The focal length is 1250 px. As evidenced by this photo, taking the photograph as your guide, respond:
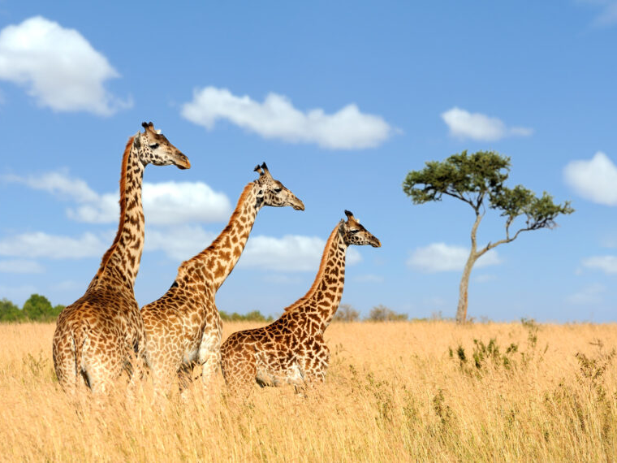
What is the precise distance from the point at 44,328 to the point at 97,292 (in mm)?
29625

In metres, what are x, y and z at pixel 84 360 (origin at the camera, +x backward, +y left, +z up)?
(-12.59, 2.26, -1.30)

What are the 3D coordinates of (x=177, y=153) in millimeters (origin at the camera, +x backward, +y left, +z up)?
(-17649, 1853, 1095)

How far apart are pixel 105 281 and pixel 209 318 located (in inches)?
74.8

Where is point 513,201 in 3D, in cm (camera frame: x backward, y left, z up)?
(-7370, -1211, 175)

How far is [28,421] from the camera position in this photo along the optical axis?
534 inches

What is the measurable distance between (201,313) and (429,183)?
193 feet

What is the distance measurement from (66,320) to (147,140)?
16.4 feet

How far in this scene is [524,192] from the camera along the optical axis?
73.7 meters

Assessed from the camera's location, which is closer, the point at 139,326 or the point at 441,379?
the point at 139,326

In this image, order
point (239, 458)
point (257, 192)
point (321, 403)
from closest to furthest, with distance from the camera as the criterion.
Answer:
point (239, 458) < point (321, 403) < point (257, 192)

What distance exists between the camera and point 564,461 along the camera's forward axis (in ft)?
42.4

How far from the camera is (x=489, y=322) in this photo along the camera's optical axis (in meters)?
63.6

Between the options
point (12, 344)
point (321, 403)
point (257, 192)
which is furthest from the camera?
point (12, 344)

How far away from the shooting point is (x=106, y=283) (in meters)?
15.3

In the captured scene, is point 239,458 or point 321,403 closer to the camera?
point 239,458

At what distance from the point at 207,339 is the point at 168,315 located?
0.86 meters

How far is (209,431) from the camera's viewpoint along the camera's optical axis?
1322 cm

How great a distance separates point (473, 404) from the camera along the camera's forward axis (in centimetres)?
1624

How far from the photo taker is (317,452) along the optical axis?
12593 mm

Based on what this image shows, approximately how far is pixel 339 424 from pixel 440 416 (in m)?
1.76

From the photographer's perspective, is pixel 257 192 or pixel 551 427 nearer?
pixel 551 427

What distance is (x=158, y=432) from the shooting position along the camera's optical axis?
12.8m
